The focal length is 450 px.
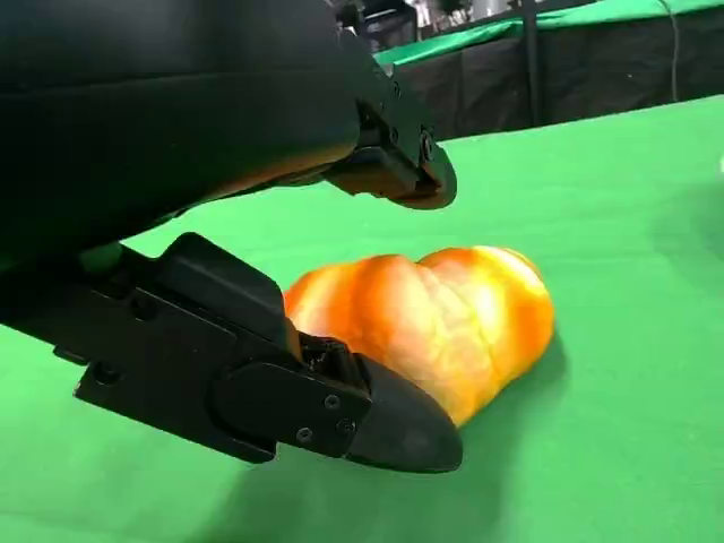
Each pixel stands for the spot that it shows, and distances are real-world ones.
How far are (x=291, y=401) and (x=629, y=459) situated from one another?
0.09 meters

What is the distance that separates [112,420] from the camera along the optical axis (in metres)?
0.19

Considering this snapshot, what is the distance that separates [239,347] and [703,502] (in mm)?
111

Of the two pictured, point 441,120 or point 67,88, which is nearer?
point 67,88

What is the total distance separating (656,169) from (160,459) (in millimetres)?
329

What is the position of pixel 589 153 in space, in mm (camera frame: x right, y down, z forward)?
(180, -98, 360)

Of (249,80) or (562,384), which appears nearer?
(249,80)

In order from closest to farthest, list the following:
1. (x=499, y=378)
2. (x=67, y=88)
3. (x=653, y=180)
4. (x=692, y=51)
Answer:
1. (x=67, y=88)
2. (x=499, y=378)
3. (x=653, y=180)
4. (x=692, y=51)

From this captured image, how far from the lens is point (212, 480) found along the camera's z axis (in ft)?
0.49

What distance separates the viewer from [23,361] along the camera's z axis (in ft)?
0.91

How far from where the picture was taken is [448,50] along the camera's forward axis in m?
0.87

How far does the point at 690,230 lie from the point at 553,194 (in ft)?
0.33

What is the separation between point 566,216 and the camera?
0.26 meters

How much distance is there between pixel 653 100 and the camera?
790mm

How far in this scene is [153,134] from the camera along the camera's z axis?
60 millimetres

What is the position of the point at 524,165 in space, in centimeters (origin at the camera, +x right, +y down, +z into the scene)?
(13.2, -9.1, 37.5)

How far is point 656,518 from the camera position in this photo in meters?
0.10

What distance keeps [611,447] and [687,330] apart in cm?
6.0

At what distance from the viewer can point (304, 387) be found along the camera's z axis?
85mm

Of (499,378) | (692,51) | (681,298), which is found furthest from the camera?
(692,51)

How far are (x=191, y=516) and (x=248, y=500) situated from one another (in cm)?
1.9

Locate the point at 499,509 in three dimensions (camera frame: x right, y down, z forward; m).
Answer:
(0.034, 0.061, 0.114)

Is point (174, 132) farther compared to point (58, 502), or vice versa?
point (58, 502)
